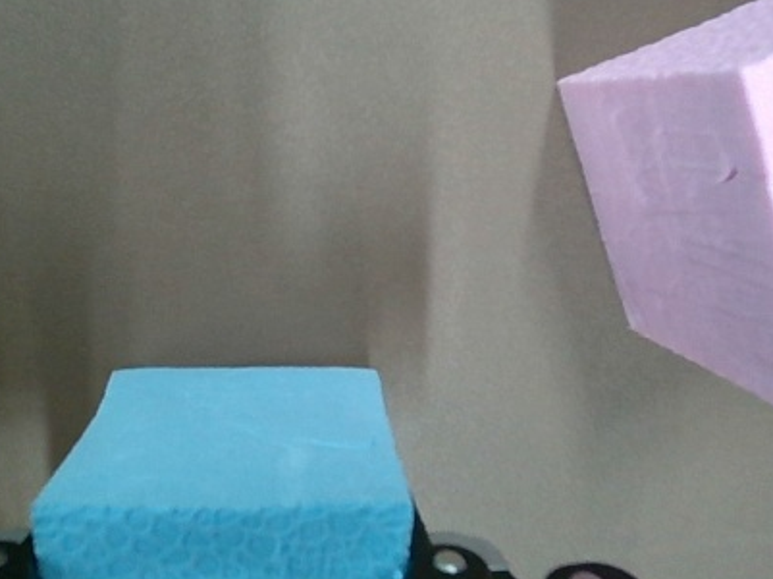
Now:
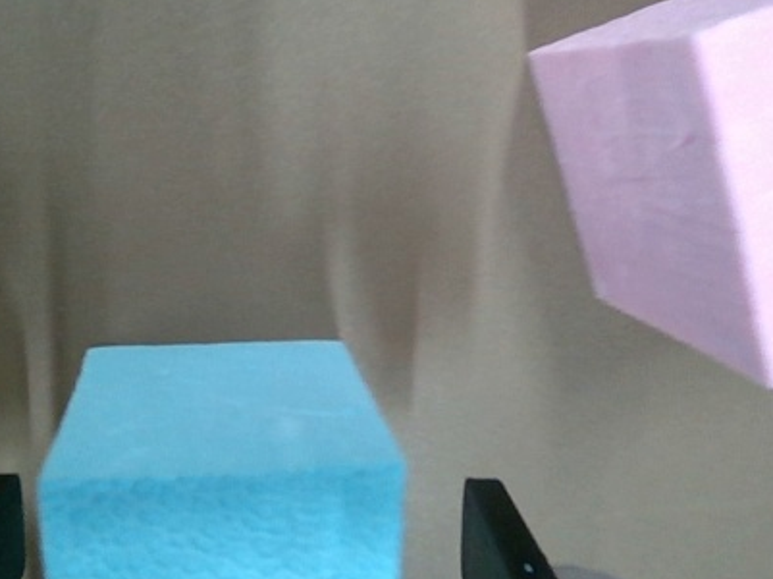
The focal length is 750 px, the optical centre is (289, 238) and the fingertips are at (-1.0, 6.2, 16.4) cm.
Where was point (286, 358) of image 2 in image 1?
[316, 388]
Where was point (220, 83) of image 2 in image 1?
[244, 117]
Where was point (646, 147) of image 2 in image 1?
[686, 180]
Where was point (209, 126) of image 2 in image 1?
[232, 160]
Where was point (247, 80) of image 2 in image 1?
[271, 113]
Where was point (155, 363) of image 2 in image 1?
[178, 386]
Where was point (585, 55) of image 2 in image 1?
[619, 85]
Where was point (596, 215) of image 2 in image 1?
[631, 246]
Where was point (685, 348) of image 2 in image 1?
[725, 383]
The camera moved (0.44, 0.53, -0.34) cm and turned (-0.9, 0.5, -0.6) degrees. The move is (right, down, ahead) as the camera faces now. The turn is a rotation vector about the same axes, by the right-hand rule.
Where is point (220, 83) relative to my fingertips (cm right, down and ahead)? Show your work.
Same point in image 1: (244, 117)
Lens distortion: small
Without the rotation = (244, 117) rotated by (0.9, -0.5, 0.6) degrees = (239, 104)
Disparity in y = 104 - 83 = 21 px
Pixels from centre = 104 - 238 = -134 px
Depth = (focal length * move down - pixels from centre * move ahead) / disparity = (750 * 0.53 - (-134) * (-0.34)) / 21 = (397.5 - 45.56) / 21 = 351.94 / 21 = 16.8 cm
Right of the camera = (x - centre x) * depth / focal length = (220 - 289) * 16.8 / 750 = -1.5 cm
Down from the camera = (y - centre y) * depth / focal length = (83 - 238) * 16.8 / 750 = -3.5 cm
From the fingertips = (right, down, depth) - fingertips = (-1.5, -3.5, 16.8) - (-1.0, 6.2, 16.4) = (-0.5, -9.7, 0.4) cm
Between the fingers? no
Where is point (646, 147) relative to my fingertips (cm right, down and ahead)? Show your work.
Same point in image 1: (686, 180)
Lens distortion: small
Without the rotation = (686, 180) rotated by (0.9, -0.5, 0.6) degrees = (679, 173)
Disparity in x = 679 - 646 = 33 px
Pixels from centre = 679 - 289 = 390 px
Depth = (focal length * move right - pixels from centre * move ahead) / disparity = (750 * 0.44 - 390 * (-0.34)) / 33 = (330 - (-132.6)) / 33 = 462.6 / 33 = 14.0 cm
Right of the camera = (x - centre x) * depth / focal length = (646 - 289) * 14.0 / 750 = 6.7 cm
Down from the camera = (y - centre y) * depth / focal length = (147 - 238) * 14.0 / 750 = -1.7 cm
From the fingertips = (right, down, depth) - fingertips = (6.7, -1.7, 14.0) - (-1.0, 6.2, 16.4) = (7.7, -7.9, -2.4) cm
Between the fingers? no
